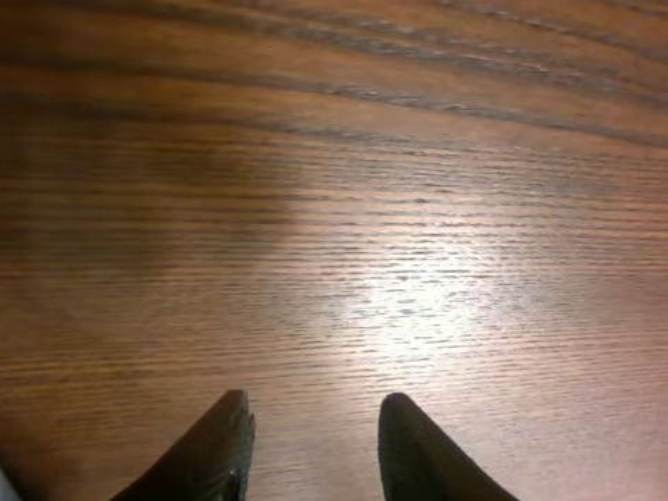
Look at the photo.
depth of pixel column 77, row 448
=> That's 12.6 cm.
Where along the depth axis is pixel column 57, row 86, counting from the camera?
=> I'd estimate 8.3 cm.
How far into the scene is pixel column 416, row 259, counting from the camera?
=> Roughly 12.5 cm.
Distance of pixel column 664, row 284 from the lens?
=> Around 15.8 cm.
